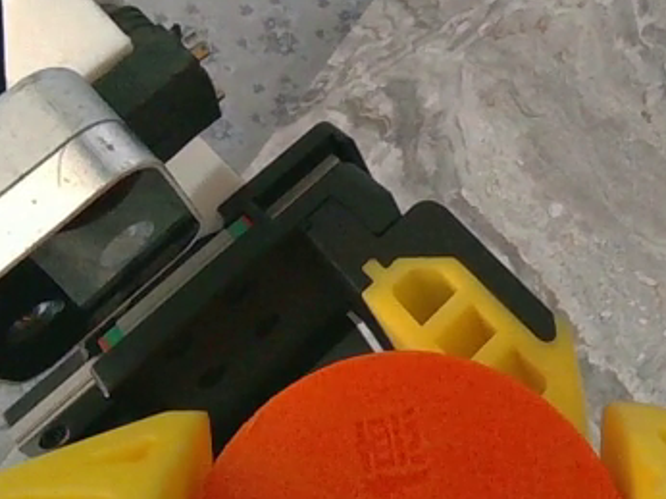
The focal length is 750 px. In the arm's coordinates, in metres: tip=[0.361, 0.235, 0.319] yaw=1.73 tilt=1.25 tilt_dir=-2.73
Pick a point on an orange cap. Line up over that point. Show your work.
Orange cap: pixel (412, 498)
Going straight down, the gripper lands at: (403, 445)
Gap right in the picture ~ 0.009 m
Gap up in the picture ~ -0.011 m
Picture right, in the arm's axes = (cos(yaw), sin(yaw)) = (cos(1.73), sin(1.73)) = (-0.159, 0.987)
Picture up, in the arm's axes = (-sin(yaw), cos(yaw)) = (-0.987, -0.159)
Move = gap right * picture right + gap up * picture up = 0.009 * (-0.159, 0.987) + (-0.011) * (-0.987, -0.159) = (0.009, 0.011) m
New position = tip + move = (0.361, 0.235) + (0.009, 0.011) = (0.370, 0.246) m
Length of the move = sqrt(0.009**2 + 0.011**2) = 0.014 m
Lined up to begin with (within 0.02 m)? 0.014 < 0.02, so yes
